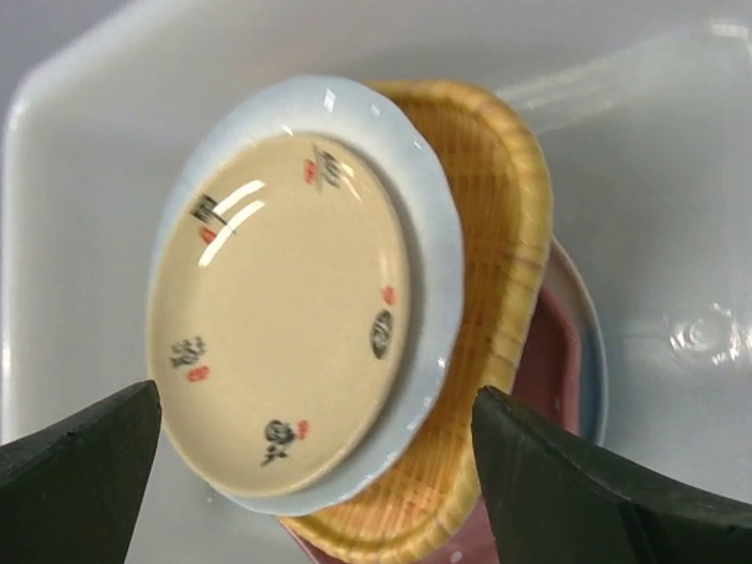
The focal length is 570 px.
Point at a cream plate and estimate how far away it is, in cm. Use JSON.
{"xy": [277, 331], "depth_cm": 24.8}
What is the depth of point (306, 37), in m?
0.253
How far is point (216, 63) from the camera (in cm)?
27.6
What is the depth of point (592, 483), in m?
0.084
